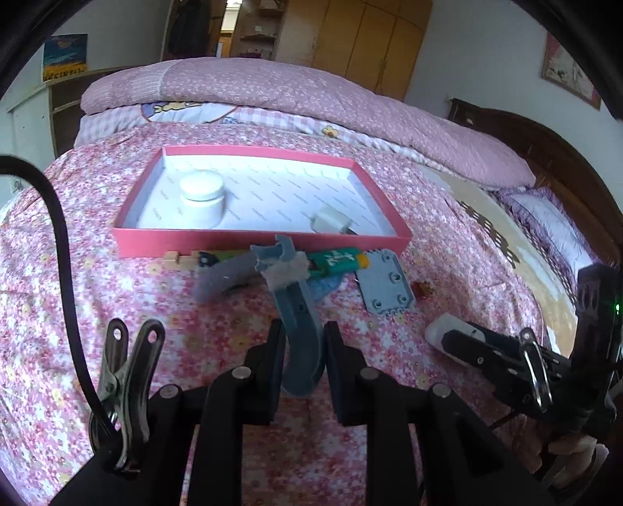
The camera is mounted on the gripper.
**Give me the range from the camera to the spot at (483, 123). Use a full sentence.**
The depth of the spot at (483, 123) is 1.199m.

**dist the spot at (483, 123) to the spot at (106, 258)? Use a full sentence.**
Going straight from the spot at (483, 123) to the spot at (106, 258) covers 2.210m.

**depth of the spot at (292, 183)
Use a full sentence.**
Looking through the camera, the spot at (292, 183) is about 0.297m away.

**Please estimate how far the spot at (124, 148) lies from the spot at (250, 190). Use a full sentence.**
The distance separating the spot at (124, 148) and the spot at (250, 190) is roughly 0.280m.

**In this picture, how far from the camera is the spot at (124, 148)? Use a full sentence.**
From the lens, the spot at (124, 148) is about 0.294m away.

